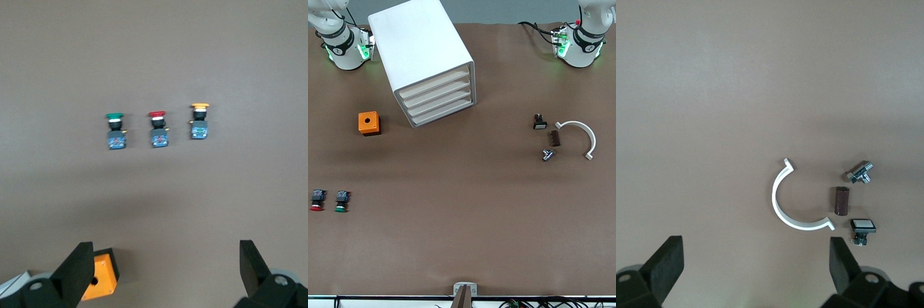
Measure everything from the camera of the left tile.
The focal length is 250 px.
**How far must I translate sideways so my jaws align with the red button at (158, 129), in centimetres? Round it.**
4cm to the left, approximately.

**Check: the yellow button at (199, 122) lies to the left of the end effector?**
no

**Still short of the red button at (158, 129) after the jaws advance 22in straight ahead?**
no

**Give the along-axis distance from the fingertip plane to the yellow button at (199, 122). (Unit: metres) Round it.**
Roughly 0.39m.

